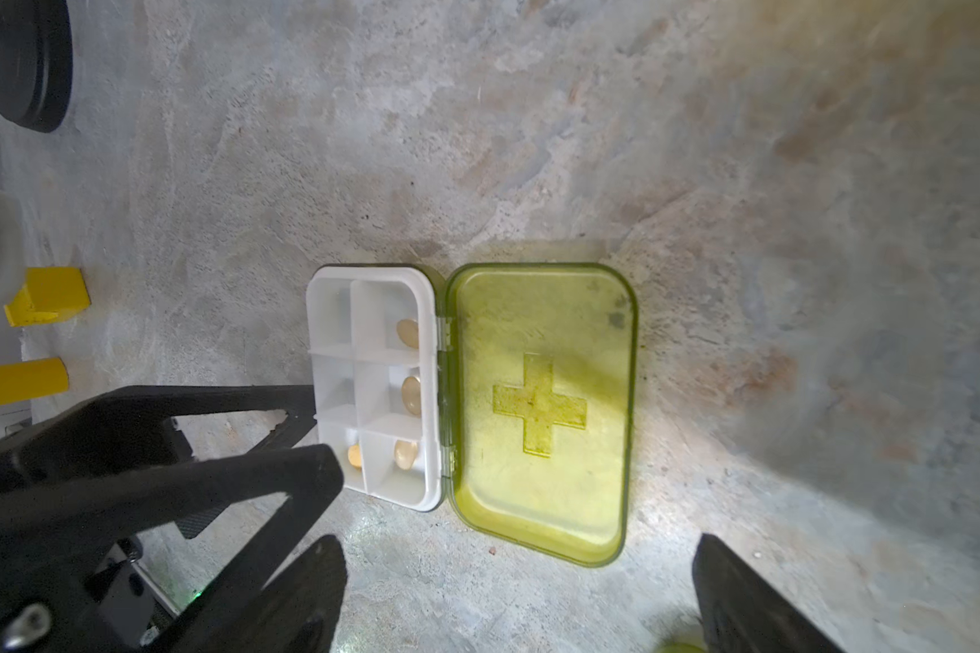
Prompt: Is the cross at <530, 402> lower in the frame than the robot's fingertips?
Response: no

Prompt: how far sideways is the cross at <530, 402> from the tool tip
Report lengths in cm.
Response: 0.6 centimeters to the right

